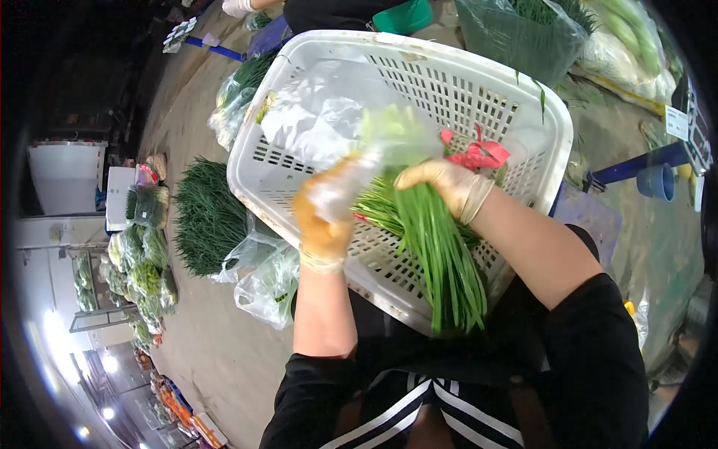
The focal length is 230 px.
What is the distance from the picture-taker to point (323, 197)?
0.19 meters

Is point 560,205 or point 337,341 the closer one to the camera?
point 337,341

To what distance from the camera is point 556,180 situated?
0.857 feet

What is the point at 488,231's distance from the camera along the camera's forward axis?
9.96 inches

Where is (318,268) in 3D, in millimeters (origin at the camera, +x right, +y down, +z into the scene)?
(-60, 55, 262)

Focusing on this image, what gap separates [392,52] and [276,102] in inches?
11.43

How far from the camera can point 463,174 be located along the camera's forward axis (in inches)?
10.04

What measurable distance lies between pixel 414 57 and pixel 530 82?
9.30 inches

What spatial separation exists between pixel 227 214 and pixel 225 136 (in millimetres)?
723

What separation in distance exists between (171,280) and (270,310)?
1.37 m

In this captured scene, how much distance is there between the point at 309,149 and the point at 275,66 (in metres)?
0.41

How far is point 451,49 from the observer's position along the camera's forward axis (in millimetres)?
312

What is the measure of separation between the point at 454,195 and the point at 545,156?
0.23m

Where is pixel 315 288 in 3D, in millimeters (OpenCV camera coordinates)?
(-65, 81, 268)

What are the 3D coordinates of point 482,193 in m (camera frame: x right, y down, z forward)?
(0.133, -0.033, 0.247)

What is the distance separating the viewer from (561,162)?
0.835 feet

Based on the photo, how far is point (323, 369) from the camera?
0.26 m

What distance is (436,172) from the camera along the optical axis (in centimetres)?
25.8

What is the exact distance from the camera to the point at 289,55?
1.572 feet
